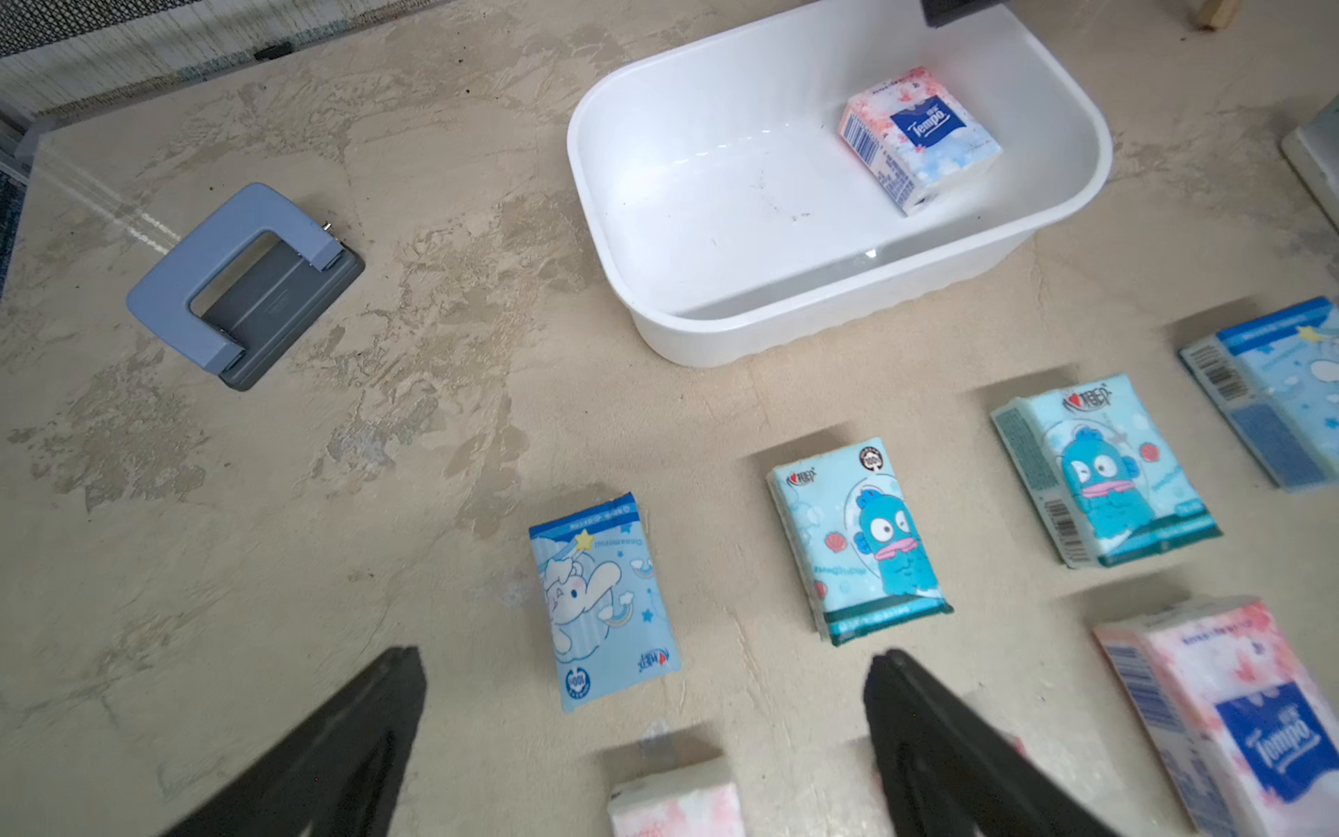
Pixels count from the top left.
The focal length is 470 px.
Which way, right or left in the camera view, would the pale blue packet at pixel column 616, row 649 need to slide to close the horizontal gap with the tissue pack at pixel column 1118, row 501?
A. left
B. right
B
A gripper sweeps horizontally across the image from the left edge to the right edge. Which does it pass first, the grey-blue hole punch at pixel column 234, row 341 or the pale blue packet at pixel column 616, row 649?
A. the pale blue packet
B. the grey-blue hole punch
B
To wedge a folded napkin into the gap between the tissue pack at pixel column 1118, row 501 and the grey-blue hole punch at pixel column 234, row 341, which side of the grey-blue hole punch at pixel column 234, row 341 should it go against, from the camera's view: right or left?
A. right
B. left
A
